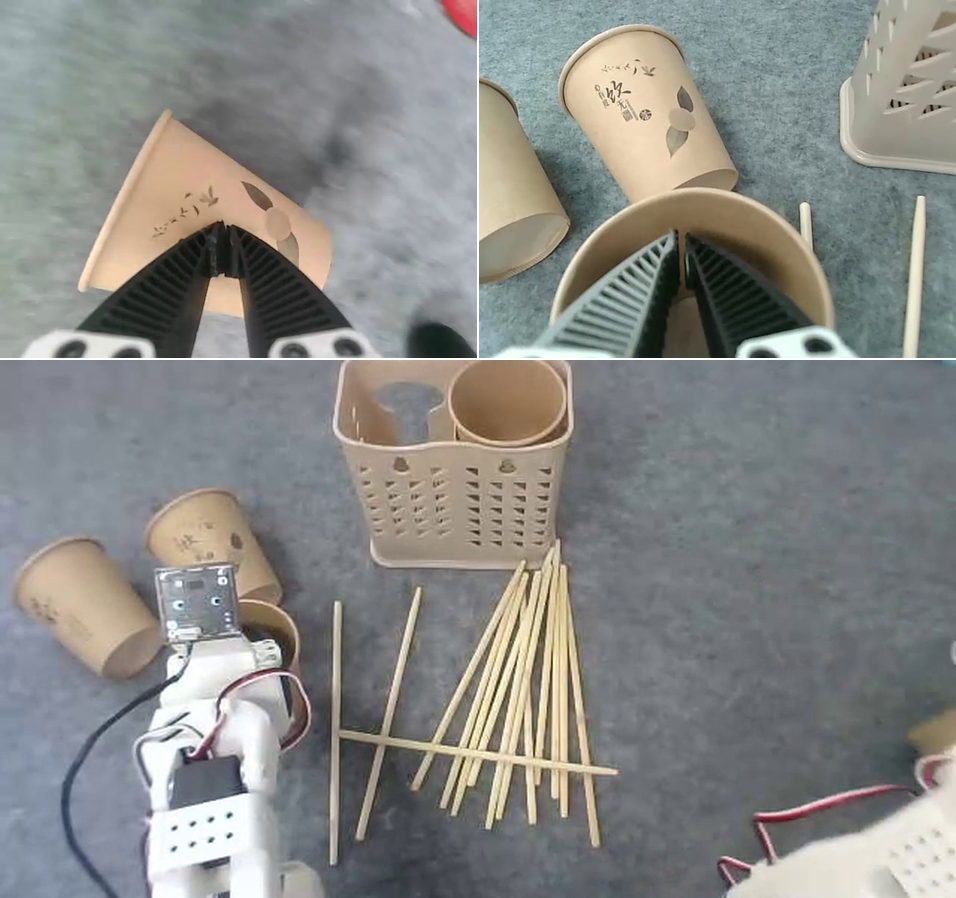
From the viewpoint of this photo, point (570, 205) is 8 inches away.
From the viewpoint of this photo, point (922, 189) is 8 inches away.
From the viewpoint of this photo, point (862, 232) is 8 inches away.
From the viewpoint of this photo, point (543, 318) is 7 inches away.
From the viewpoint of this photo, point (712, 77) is 10 inches away.
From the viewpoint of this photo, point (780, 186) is 8 inches away.
